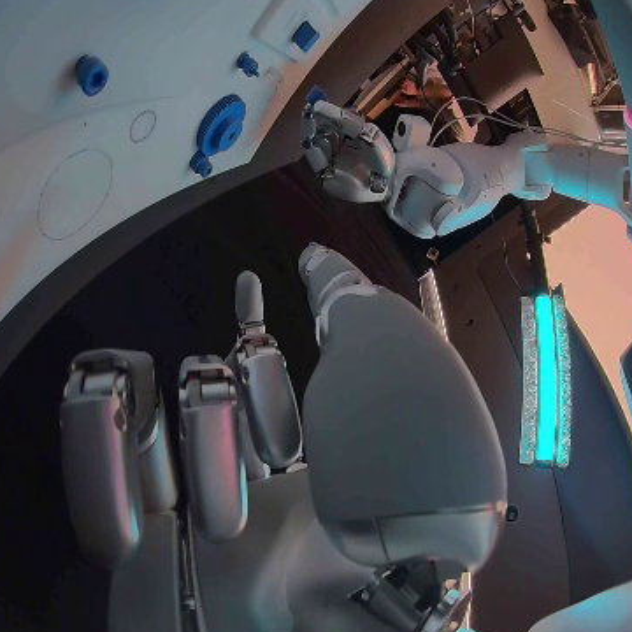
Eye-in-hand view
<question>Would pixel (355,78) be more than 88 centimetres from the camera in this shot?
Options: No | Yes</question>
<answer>No</answer>
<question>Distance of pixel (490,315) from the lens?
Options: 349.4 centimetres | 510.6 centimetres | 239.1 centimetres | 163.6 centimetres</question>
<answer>163.6 centimetres</answer>
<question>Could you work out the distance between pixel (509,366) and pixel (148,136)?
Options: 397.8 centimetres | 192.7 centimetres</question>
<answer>192.7 centimetres</answer>
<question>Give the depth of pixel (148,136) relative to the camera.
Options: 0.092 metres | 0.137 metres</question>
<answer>0.137 metres</answer>
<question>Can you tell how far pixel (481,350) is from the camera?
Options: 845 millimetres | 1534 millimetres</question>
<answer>1534 millimetres</answer>
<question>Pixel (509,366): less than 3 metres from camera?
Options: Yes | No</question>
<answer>Yes</answer>
